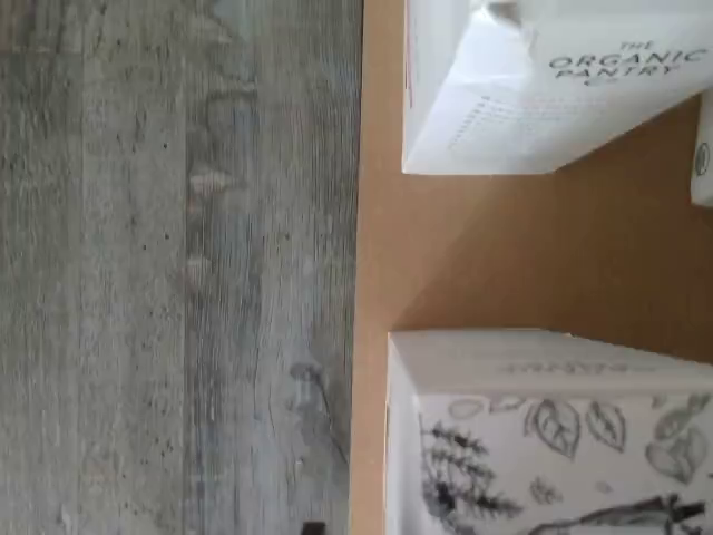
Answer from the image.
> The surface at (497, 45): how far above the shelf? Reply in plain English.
Its height is 6.7 inches.
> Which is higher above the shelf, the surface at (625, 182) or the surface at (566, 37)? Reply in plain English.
It's the surface at (566, 37).
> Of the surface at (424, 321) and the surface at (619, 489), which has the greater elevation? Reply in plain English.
The surface at (619, 489) is higher.
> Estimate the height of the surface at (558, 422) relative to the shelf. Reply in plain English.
It's 7.3 inches up.
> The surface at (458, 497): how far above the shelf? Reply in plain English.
Its height is 7.3 inches.
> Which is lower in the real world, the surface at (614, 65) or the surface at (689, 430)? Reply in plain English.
The surface at (614, 65) is lower.
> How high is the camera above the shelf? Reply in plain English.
It's 11.7 inches up.
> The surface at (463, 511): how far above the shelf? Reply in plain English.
Its height is 7.3 inches.
